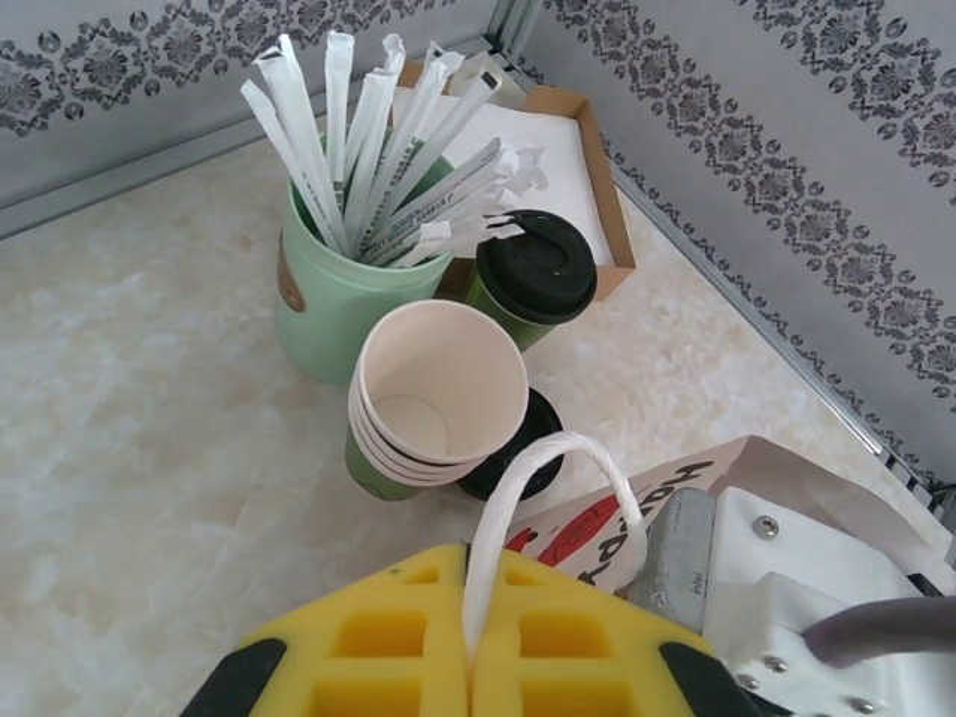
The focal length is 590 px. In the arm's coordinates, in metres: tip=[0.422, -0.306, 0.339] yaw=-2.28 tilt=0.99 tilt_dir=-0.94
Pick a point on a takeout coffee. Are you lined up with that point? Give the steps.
Takeout coffee: pixel (537, 271)
Going straight down, the gripper lands at: (473, 577)
Gap right in the image ≈ 0.110 m
Gap up in the image ≈ 0.225 m
Image right, in the arm's axes = (cos(yaw), sin(yaw)) = (cos(-2.28), sin(-2.28)) = (-0.651, -0.759)
Image up, in the arm's axes = (-sin(yaw), cos(yaw)) = (0.759, -0.651)
Move = gap right × image right + gap up × image up = 0.110 × (-0.651, -0.759) + 0.225 × (0.759, -0.651) = (0.099, -0.230) m
Target = tip + move = (0.422, -0.306) + (0.099, -0.230) = (0.521, -0.536) m
Distance to move = √(0.099² + (-0.230)²) = 0.250 m
Lined up (within 0.02 m)? 0.250 ≥ 0.02, so no
